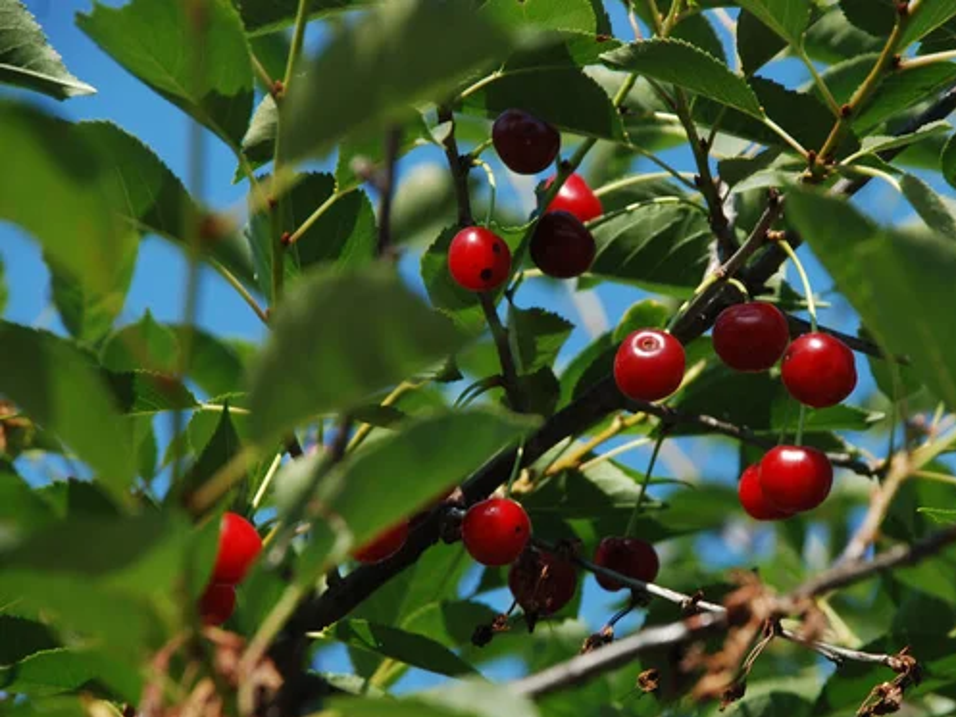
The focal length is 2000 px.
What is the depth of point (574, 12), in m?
0.507
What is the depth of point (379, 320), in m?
0.340
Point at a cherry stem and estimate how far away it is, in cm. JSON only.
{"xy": [645, 481], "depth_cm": 57.5}
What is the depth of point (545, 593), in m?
0.532
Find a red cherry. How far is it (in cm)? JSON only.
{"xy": [751, 335], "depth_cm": 51.2}
